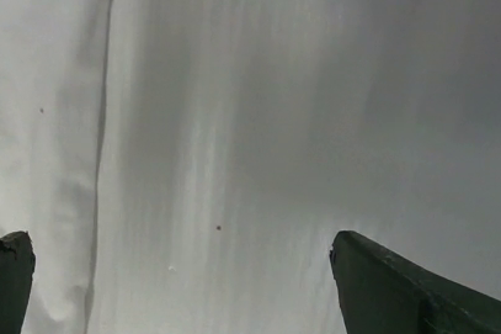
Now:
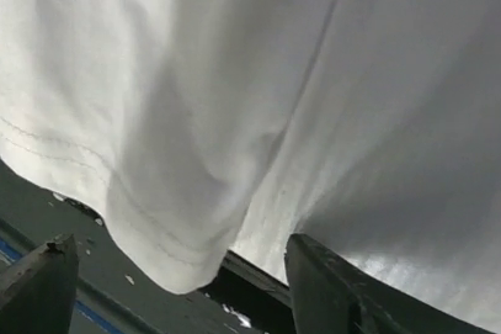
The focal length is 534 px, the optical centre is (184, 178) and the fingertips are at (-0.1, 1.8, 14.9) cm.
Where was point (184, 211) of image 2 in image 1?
out of view
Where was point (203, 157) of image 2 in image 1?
[43, 302]
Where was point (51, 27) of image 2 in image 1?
out of view
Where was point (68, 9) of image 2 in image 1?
out of view
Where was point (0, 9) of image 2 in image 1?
out of view
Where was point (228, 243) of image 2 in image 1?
out of view
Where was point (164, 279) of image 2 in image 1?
out of view
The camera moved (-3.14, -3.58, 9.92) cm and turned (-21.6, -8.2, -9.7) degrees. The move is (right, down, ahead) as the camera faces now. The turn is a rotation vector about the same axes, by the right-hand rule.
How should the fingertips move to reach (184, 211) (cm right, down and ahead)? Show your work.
Same point in image 1: out of view, so can't triangulate
Estimated depth ≈ 14.8 cm
Right of the camera = (x - centre x) · depth / focal length = (184 - 184) · 14.8 / 534 = 0.0 cm
Down from the camera = (y - centre y) · depth / focal length = (211 - 178) · 14.8 / 534 = 0.9 cm
From the fingertips = (right, down, depth) - fingertips = (0.0, 0.9, 14.8) - (-0.1, 1.8, 14.9) = (0.1, -0.9, -0.1) cm
Between the fingers? maybe
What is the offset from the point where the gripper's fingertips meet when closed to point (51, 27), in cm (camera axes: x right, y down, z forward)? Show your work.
Same point in image 1: out of view, so can't triangulate
Estimated depth ≈ 14.4 cm
Right of the camera = (x - centre x) · depth / focal length = (51 - 184) · 14.4 / 534 = -3.6 cm
Down from the camera = (y - centre y) · depth / focal length = (27 - 178) · 14.4 / 534 = -4.1 cm
From the fingertips = (right, down, depth) - fingertips = (-3.6, -4.1, 14.4) - (-0.1, 1.8, 14.9) = (-3.5, -5.9, -0.5) cm
Between the fingers? no
